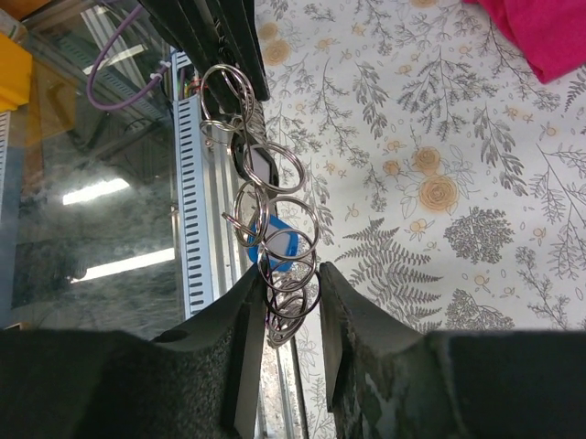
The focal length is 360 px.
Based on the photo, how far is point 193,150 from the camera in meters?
0.49

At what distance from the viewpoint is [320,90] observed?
0.46 m

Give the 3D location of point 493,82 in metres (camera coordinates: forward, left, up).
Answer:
(0.392, -0.218, 0.156)

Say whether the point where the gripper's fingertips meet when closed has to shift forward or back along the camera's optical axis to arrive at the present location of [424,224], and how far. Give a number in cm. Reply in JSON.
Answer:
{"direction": "forward", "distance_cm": 23.0}

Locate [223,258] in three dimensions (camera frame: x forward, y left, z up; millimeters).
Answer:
(439, 89, -43)

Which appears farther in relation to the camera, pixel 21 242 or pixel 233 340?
pixel 21 242

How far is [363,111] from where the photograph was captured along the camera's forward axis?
0.43 m

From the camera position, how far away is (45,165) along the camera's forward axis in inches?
22.65

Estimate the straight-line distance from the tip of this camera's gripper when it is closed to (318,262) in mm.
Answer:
260

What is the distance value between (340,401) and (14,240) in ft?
2.15

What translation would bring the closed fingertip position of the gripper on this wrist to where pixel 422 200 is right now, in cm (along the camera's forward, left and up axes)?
(23.6, -13.7, 4.3)

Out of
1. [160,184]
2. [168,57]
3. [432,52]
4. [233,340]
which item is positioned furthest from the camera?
[168,57]

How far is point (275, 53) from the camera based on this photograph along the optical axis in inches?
19.30

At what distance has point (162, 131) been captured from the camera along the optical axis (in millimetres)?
518

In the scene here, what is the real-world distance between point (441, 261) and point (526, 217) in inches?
3.64

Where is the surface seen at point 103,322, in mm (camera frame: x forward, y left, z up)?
(471, 256, -131)

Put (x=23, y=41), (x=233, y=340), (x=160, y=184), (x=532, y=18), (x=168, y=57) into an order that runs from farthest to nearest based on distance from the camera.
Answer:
(x=23, y=41), (x=168, y=57), (x=160, y=184), (x=532, y=18), (x=233, y=340)

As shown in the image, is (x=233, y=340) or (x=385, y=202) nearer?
(x=233, y=340)

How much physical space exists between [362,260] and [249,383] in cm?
31.1

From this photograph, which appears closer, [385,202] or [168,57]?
[385,202]

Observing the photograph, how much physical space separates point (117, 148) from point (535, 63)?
54.8cm

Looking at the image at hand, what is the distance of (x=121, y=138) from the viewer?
1.768 ft

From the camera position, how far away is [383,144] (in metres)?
0.41

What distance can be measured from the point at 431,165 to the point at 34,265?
57.3cm

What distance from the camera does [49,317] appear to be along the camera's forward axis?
49.9 cm

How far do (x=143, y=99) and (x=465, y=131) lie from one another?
1.494 feet

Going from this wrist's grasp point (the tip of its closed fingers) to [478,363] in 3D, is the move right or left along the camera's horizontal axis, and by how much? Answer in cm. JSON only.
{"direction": "right", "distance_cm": 1.7}
